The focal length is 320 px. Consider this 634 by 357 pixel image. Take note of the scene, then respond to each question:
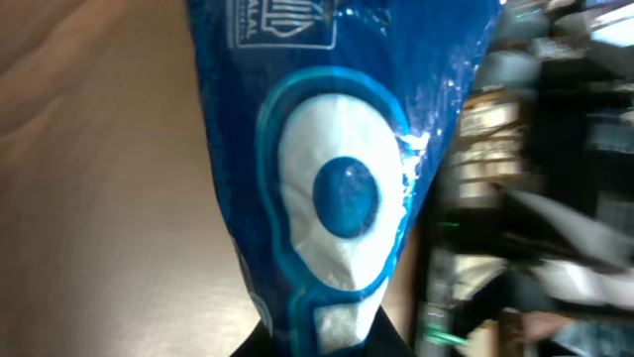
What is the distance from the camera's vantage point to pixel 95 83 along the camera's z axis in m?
0.18

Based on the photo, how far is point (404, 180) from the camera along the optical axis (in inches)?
2.16

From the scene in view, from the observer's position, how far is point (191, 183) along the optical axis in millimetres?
211

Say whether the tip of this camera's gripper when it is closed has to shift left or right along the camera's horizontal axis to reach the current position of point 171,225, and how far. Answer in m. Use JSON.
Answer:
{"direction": "left", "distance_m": 0.091}

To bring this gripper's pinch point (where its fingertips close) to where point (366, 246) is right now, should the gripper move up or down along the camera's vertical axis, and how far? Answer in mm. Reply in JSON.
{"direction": "up", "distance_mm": 23}

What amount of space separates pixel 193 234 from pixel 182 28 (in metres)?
0.14

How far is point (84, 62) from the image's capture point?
17.7 centimetres

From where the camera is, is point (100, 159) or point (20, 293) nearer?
point (20, 293)

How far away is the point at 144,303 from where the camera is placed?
18.2 cm

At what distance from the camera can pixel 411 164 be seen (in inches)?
2.16

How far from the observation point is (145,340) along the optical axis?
0.591 ft

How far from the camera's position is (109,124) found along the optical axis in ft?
0.60

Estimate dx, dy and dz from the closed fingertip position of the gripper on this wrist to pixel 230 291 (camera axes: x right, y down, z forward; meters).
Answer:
(-0.061, 0.043, 0.126)

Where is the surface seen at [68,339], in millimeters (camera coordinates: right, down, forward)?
(-124, 79, 157)

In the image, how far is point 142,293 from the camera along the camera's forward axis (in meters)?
0.18

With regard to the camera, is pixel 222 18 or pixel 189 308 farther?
pixel 189 308

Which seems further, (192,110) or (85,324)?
(192,110)

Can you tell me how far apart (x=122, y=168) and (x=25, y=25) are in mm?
83

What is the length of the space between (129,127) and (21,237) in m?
0.07

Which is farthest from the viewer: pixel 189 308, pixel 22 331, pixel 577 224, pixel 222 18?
pixel 189 308

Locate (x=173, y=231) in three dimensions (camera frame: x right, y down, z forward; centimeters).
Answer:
(-9.1, 3.3, 19.9)

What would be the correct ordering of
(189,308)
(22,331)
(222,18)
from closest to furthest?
(222,18) < (22,331) < (189,308)

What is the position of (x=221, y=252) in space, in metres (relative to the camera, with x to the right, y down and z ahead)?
(-0.067, 0.050, 0.220)

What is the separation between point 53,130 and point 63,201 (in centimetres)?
3.7

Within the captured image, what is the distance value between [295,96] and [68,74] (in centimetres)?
18.2

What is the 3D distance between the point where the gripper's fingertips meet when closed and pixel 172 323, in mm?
140

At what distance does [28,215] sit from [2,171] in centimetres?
2.3
